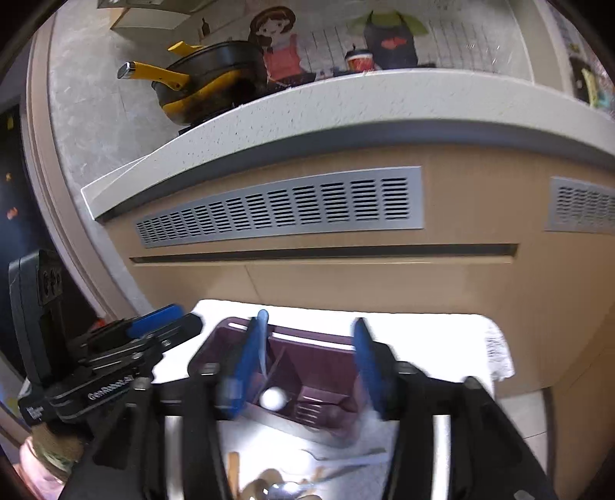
[request] What's the camera's distance to the point at <272, 227> in mm?
[reply] 333 millimetres.
[request] Between the point at <348, 99> and the point at <187, 79>, which is further from where the shot was taken?
[reply] The point at <187, 79>.
[request] The point at <259, 87> is how far from the camera in mm?
[reply] 479 millimetres.
[request] I'd like the distance from the camera to the point at <332, 327>. I need it in mm.
[reply] 364 millimetres.
[request] In this image, is the point at <373, 179> over 140 millimetres away from the camera? Write 1 for yes and 0 for no.
[reply] 1
[request] If I'm looking through this camera, how far away is the point at <442, 226> in mm?
[reply] 254 millimetres.
[request] Estimate, in the real 3D scene, the distance from the point at <332, 327> to the point at <272, 227>. I need it in mm.
[reply] 180 millimetres.
[request] Now find how far the point at <348, 99> is from the point at <442, 226>. I need it in mm.
[reply] 182 millimetres.
